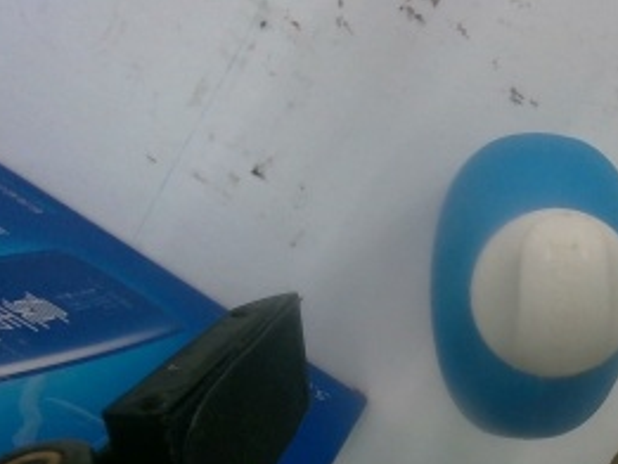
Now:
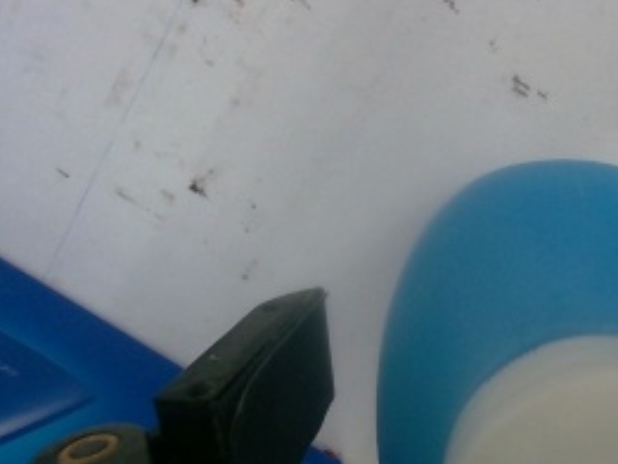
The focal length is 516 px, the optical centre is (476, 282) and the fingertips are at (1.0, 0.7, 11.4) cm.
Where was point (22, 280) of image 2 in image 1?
[116, 243]
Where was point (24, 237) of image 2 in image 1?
[118, 210]
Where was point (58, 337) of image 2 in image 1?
[149, 285]
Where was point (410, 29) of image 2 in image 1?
[431, 50]
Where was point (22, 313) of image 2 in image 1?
[122, 266]
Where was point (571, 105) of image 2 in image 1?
[557, 111]
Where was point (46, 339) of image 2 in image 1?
[142, 286]
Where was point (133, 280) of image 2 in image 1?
[202, 246]
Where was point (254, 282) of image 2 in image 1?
[300, 249]
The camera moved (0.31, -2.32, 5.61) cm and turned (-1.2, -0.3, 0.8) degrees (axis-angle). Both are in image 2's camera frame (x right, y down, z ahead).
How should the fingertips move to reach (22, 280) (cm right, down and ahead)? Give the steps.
Match in image 1: (116, 243)
Lens distortion: small
Without the rotation = (116, 243) rotated by (1.2, 0.3, -0.8) degrees = (119, 237)
Shift in x = 119 − 22 = 97 px
Pixels from centre = 119 − 476 = -357 px
Depth = (focal length × move right − pixels from centre × move ahead) ÷ shift = (516 × 0.31 − (-357) × 5.61) ÷ 97 = (159.96 − (-2002.77)) ÷ 97 = 2162.73 ÷ 97 = 22.3 cm
Right of the camera ≈ -19.9 cm
Down from the camera ≈ -0.1 cm
From the fingertips = (right, down, depth) − fingertips = (-19.9, -0.1, 22.3) − (1.0, 0.7, 11.4) = (-20.9, -0.8, 10.9) cm
Between the fingers? no
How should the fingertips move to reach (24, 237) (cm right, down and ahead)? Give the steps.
Match in image 1: (118, 210)
Lens distortion: small
Without the rotation = (118, 210) rotated by (1.2, 0.3, -0.8) degrees = (120, 204)
Shift in x = 120 − 24 = 96 px
Pixels from centre = 120 − 476 = -356 px
Depth = (focal length × move right − pixels from centre × move ahead) ÷ shift = (516 × 0.31 − (-356) × 5.61) ÷ 96 = (159.96 − (-1997.16)) ÷ 96 = 2157.12 ÷ 96 = 22.5 cm
Right of the camera ≈ -19.9 cm
Down from the camera ≈ -2.0 cm
From the fingertips = (right, down, depth) − fingertips = (-19.9, -2.0, 22.5) − (1.0, 0.7, 11.4) = (-20.9, -2.7, 11.1) cm
Between the fingers? no
